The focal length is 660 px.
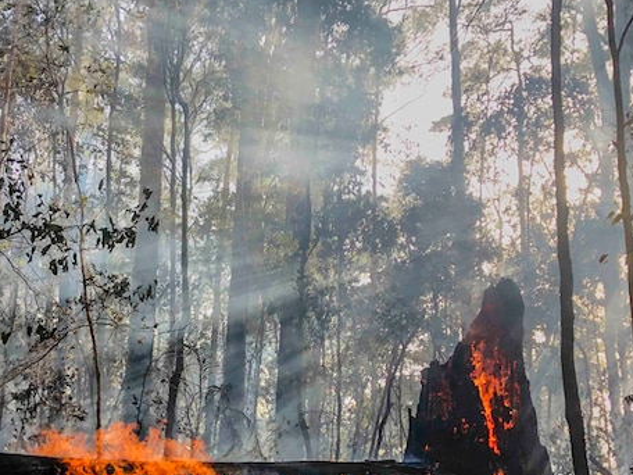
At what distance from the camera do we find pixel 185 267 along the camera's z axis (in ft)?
56.1

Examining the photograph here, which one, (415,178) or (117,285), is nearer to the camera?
(117,285)

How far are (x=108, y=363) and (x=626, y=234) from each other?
1886 centimetres

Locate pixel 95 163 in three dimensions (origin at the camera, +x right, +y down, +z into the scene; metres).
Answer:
(-7.44, -2.50, 21.51)

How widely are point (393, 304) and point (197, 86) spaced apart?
32.5ft

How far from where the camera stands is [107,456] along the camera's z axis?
473 cm

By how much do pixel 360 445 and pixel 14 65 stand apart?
66.8ft

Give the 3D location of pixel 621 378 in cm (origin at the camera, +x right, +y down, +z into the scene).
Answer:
(1406, 655, 3171)

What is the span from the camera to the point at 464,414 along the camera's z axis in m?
7.33

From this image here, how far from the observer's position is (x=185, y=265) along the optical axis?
55.9 ft

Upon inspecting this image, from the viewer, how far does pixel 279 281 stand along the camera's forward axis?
22.0 metres

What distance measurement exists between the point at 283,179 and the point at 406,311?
21.4 ft

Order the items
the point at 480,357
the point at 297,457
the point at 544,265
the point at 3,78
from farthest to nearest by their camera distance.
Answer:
the point at 544,265, the point at 297,457, the point at 3,78, the point at 480,357

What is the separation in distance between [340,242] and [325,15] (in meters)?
7.62

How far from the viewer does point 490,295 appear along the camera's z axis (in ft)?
26.6

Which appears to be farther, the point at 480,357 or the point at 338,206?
the point at 338,206

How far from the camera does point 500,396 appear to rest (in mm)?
7557

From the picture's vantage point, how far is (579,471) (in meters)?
6.34

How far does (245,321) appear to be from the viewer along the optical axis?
17581 mm

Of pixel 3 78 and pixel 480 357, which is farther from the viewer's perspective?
pixel 3 78

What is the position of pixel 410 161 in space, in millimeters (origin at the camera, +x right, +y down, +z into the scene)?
(3550, -2909, 25651)

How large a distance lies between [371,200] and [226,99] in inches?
252

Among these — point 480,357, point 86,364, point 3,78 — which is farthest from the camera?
point 86,364
